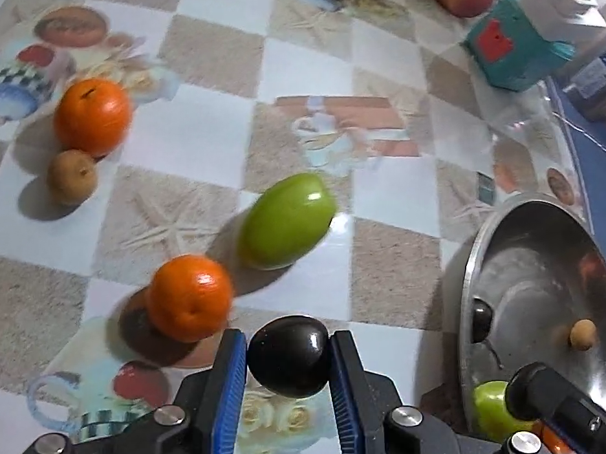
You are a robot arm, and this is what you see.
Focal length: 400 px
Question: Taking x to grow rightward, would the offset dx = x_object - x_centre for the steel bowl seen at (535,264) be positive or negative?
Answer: Positive

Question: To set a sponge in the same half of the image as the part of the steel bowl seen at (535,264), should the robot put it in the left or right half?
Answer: Right

